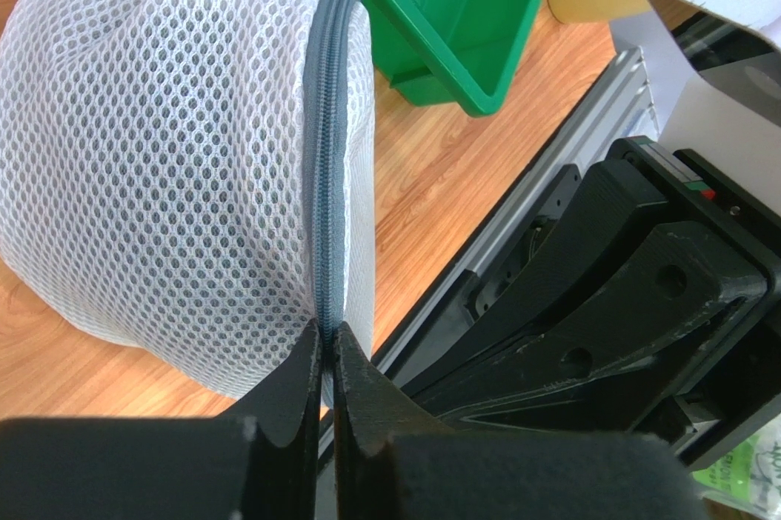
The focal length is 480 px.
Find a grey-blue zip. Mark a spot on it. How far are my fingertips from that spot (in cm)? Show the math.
Where the fingertips would meet: at (328, 332), depth ≈ 14.9 cm
Grey-blue zip: at (325, 67), depth ≈ 12.0 cm
Forward = object depth - fingertip depth = 12.0 - 14.9 = -2.9 cm
Right of the fingertips ≈ 0.0 cm
Down from the fingertips ≈ -7.0 cm
Total distance = sqrt(forward^2 + right^2 + down^2) = sqrt((-2.9)^2 + 0.0^2 + (-7.0)^2) = 7.6 cm
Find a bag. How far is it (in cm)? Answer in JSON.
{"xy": [170, 135], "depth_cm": 13.5}
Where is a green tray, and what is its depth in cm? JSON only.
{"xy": [470, 39], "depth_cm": 33.2}
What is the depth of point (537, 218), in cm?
42.2
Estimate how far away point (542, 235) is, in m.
0.41
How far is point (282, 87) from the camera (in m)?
0.12
